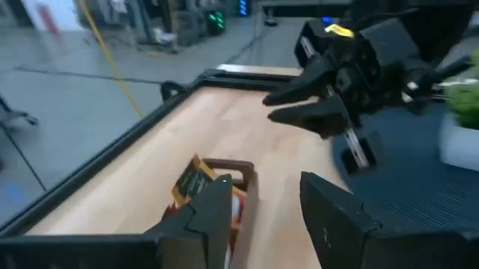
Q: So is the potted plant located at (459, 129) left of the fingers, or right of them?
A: right
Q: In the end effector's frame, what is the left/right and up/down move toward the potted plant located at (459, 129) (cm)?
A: 27.7 cm to the right and 4.4 cm down
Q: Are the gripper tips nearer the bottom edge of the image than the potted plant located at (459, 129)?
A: yes
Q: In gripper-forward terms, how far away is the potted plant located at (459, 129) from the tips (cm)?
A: 20.5 cm
